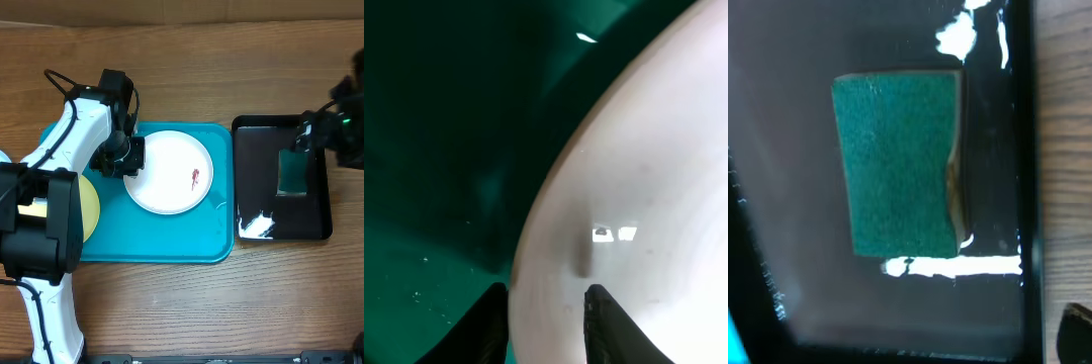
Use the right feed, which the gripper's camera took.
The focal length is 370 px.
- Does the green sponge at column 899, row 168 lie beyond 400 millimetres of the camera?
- No
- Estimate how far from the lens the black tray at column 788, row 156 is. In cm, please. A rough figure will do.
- 21 centimetres
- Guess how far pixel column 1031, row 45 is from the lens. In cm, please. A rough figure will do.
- 17 centimetres
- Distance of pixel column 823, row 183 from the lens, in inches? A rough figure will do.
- 8 inches
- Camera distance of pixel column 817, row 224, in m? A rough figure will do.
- 0.23 metres
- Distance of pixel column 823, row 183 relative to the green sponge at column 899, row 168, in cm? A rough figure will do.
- 6 centimetres
